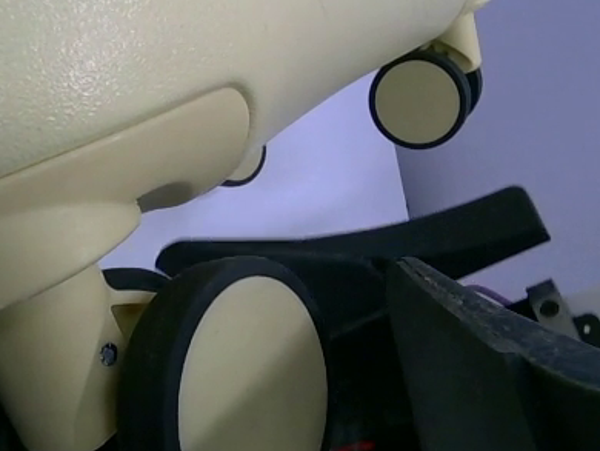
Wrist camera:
Prompt: Please verify whether the lens is less than 4 inches from the point at pixel [56, 10].
Response: Yes

Prompt: Is the point at [2, 106] or is the point at [474, 433] the farther one from the camera?
Response: The point at [474, 433]

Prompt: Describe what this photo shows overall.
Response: This is a close view of a cream plastic base with caster wheels that have cream centres and black rims. Dark gripper-like parts reach in from the bottom right. The background is a plain, pale bluish-purple surface.

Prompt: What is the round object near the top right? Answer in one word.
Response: Wheel

Prompt: Estimate depth: the black-and-cream wheel at pixel [233, 417].
Response: 4 inches

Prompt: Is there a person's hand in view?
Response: No, there isn't.

